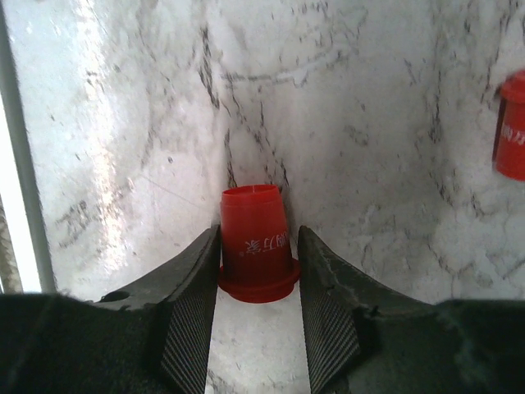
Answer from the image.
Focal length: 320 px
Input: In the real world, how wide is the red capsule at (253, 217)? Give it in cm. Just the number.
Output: 2.7
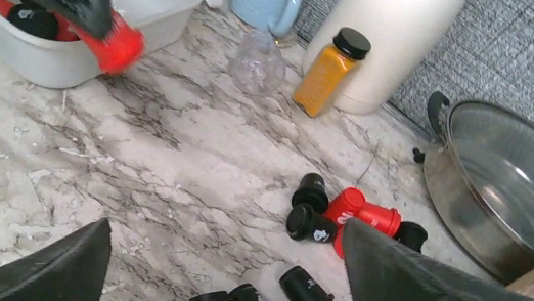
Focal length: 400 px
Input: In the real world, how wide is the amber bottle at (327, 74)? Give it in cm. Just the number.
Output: 4.3
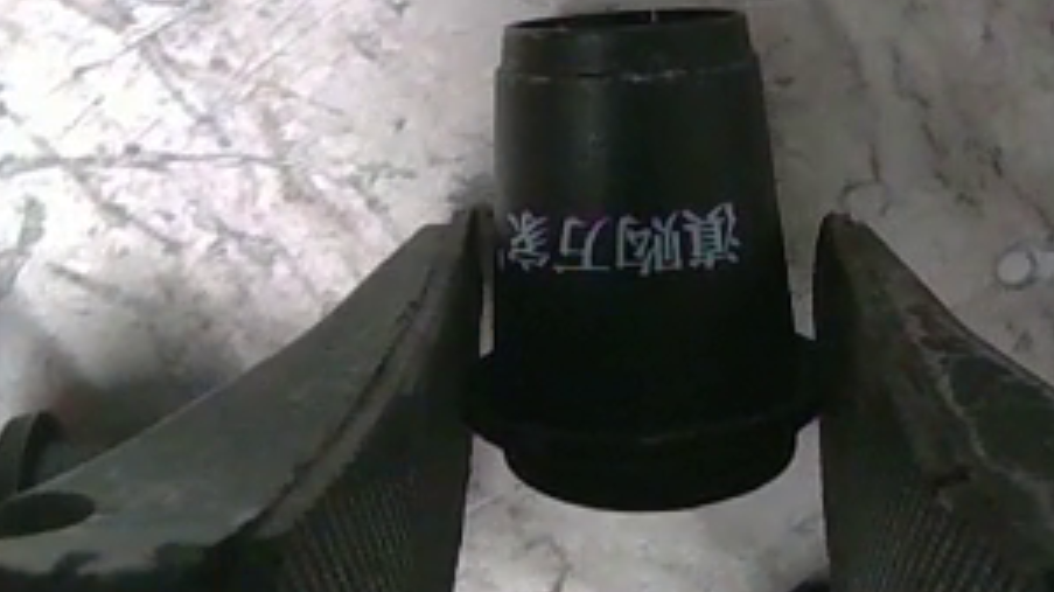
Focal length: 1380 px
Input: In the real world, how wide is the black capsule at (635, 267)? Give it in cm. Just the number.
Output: 2.8
